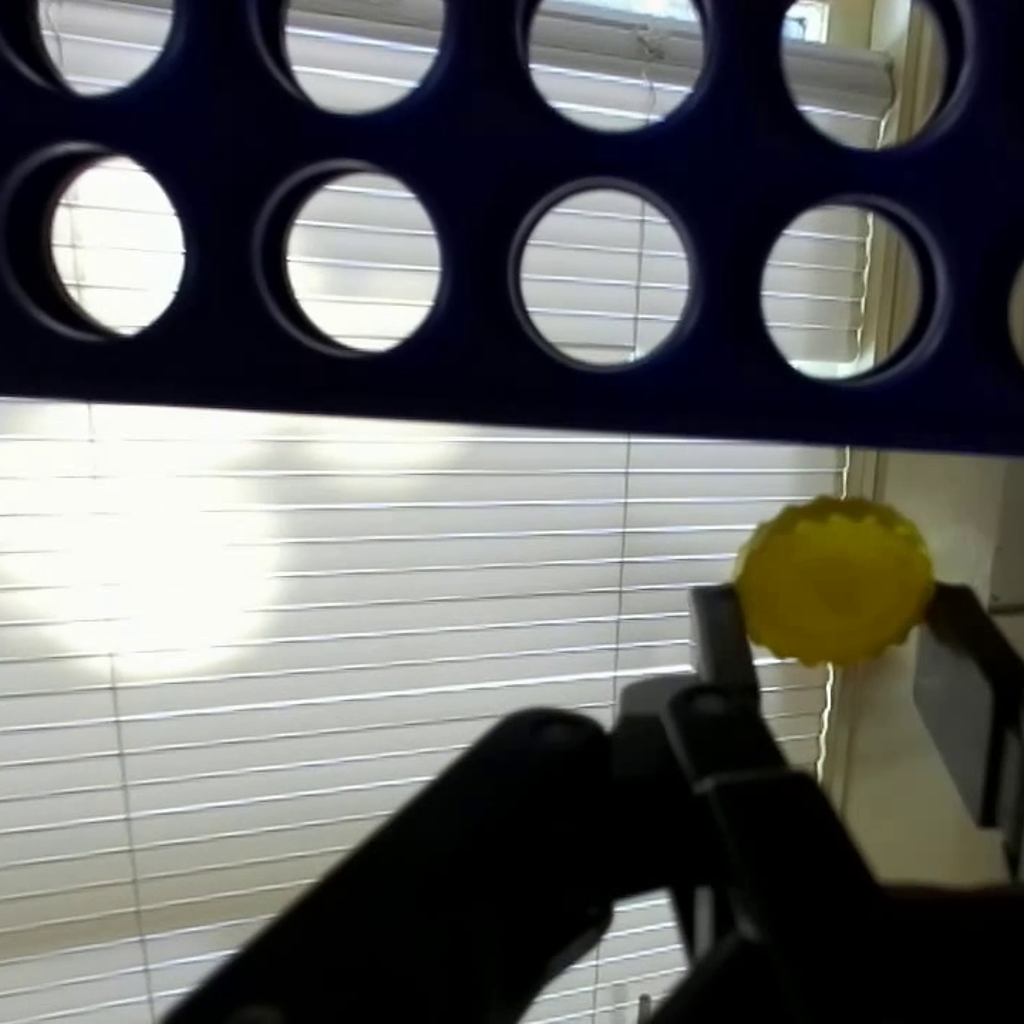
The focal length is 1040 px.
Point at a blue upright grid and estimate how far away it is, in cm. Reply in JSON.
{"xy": [613, 407], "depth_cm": 15.1}
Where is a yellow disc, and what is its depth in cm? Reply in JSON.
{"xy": [835, 580], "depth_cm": 16.8}
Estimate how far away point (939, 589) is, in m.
0.160
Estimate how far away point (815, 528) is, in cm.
16.6
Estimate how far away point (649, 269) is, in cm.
68.8
